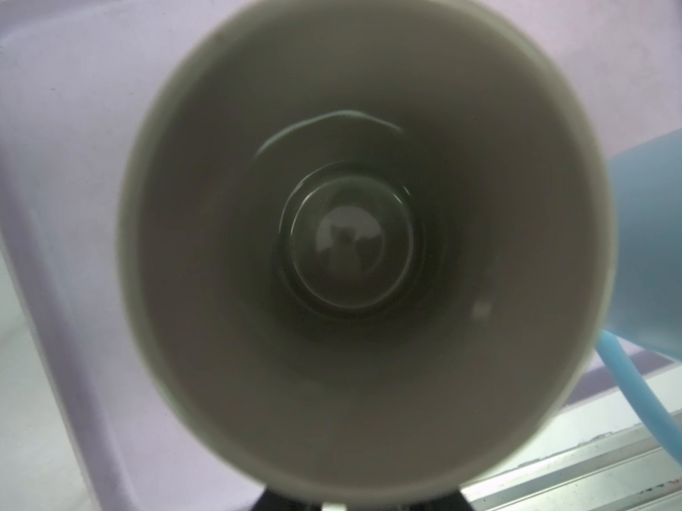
Give the depth of pixel column 636, row 266 relative to the camera. Measure in cm. Digits only.
Answer: 8.4
How far back from the lens is pixel column 170, row 478? Measure in cm. Digits only.
Answer: 16.5
Need depth of pixel column 146, row 63 from the camera. Measure in cm. Digits only.
Answer: 15.1
Estimate how far from the lens pixel column 122, row 87 is. Measure in cm. Digits only.
Answer: 15.2
Work out how far pixel column 21, row 300 is from the camera's viewpoint. Measure in cm. Digits only.
Answer: 15.6
Compute the depth of pixel column 518, row 492 in camera coordinates. Measure in cm. Digits only.
Answer: 16.9
Compute the depth of pixel column 82, row 142 in camera coordinates. Measure in cm. Digits only.
Answer: 15.4
